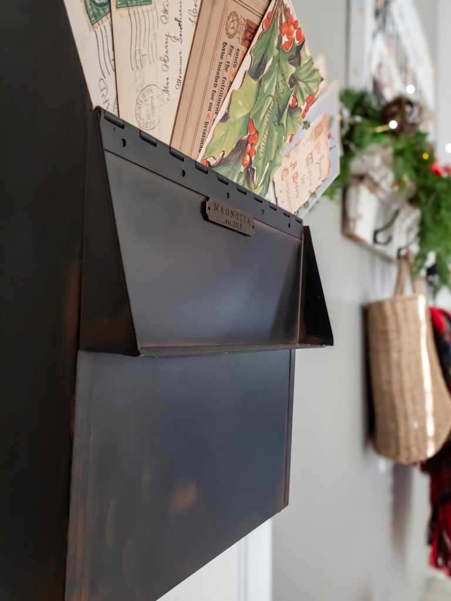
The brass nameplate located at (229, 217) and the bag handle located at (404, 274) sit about 901 mm from each other.
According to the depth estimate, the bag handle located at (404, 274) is 1267 mm from the camera.
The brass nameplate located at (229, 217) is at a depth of 463 mm.
